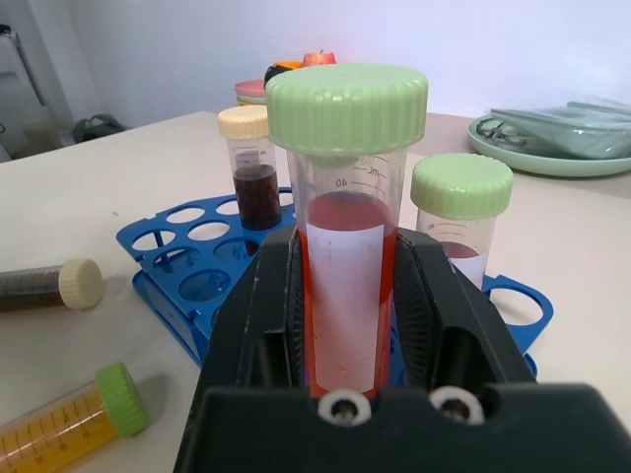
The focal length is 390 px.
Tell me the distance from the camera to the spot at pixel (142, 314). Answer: Maybe 25.4 cm.
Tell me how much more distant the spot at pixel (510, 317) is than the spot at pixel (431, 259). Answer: 13.9 cm behind.
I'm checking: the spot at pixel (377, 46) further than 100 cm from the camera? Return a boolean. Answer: false
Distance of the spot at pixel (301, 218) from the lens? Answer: Approximately 9.1 cm.
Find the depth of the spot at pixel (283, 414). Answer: 5.5 cm.
